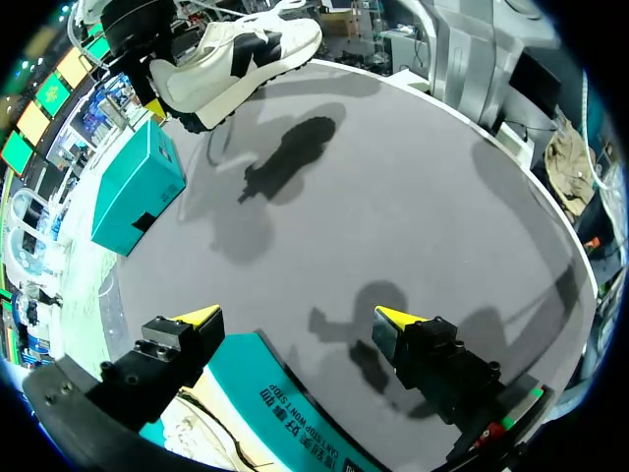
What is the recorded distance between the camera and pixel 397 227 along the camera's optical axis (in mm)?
295

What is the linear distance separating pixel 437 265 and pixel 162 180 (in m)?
0.58

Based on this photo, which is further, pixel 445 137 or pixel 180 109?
pixel 445 137

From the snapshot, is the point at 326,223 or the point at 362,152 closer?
the point at 326,223

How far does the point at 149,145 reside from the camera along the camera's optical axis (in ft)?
1.19

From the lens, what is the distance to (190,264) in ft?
1.20

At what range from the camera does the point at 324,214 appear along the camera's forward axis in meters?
0.33

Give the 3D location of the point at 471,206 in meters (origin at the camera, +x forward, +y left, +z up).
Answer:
(0.273, -0.280, 0.050)

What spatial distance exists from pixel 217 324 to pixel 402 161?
373 millimetres

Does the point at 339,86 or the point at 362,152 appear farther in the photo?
the point at 339,86

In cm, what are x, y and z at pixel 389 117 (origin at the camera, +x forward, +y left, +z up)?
(38.6, -18.3, 26.4)

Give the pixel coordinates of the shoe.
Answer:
(241, 54)

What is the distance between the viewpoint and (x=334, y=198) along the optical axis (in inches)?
13.38

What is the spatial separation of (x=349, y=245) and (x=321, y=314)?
0.11 meters

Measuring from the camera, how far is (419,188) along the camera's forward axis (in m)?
0.31

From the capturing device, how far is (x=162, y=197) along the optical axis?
425 millimetres

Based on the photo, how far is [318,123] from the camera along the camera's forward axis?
42.3cm

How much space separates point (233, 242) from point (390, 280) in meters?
0.27
